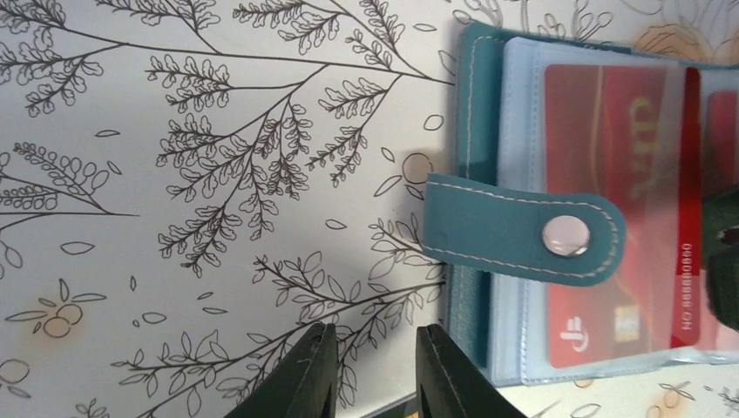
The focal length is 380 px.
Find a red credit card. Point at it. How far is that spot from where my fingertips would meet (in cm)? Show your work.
Where the fingertips would meet: pixel (378, 344), depth ≈ 9.5 cm
Red credit card: pixel (612, 318), depth ≈ 11.0 cm
Forward = object depth - fingertip depth = 11.0 - 9.5 = 1.5 cm
Right of the fingertips ≈ 6.9 cm
Down from the fingertips ≈ -0.2 cm
Total distance = sqrt(forward^2 + right^2 + down^2) = sqrt(1.5^2 + 6.9^2 + (-0.2)^2) = 7.1 cm
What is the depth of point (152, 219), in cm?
9.0
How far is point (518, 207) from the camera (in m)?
0.091
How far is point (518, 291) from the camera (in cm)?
10.4
